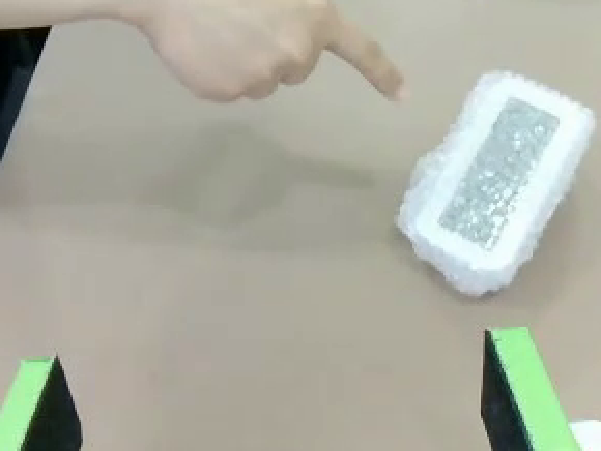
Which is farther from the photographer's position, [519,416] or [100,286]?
[100,286]

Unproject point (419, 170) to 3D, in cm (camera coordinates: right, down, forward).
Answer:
(8.1, -3.6, 50.3)

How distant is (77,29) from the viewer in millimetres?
626

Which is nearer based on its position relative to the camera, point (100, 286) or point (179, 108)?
point (100, 286)

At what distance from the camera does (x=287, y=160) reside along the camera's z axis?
22.26 inches

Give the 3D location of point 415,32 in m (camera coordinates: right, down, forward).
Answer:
(0.098, -0.162, 0.616)

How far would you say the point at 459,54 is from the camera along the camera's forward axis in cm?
60.5

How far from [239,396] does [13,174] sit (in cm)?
25.1

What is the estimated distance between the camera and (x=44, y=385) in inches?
5.26

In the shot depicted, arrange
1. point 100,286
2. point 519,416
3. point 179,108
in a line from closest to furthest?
point 519,416
point 100,286
point 179,108

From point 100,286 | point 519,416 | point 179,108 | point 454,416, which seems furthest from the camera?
point 179,108

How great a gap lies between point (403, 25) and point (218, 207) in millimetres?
226

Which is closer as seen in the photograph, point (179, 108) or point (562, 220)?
point (562, 220)

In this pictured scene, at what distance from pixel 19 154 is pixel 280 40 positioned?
28.5cm

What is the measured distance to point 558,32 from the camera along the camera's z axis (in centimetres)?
61.5

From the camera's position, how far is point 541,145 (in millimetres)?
489

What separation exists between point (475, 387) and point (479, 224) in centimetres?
11.0

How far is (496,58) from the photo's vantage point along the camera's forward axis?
0.603 metres

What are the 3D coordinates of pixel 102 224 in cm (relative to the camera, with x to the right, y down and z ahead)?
(-14.6, 0.1, 54.6)

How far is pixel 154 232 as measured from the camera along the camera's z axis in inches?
21.33

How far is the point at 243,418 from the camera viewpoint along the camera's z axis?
0.484 meters

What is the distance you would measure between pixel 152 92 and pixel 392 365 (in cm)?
28.9

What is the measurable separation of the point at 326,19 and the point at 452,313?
0.739 ft
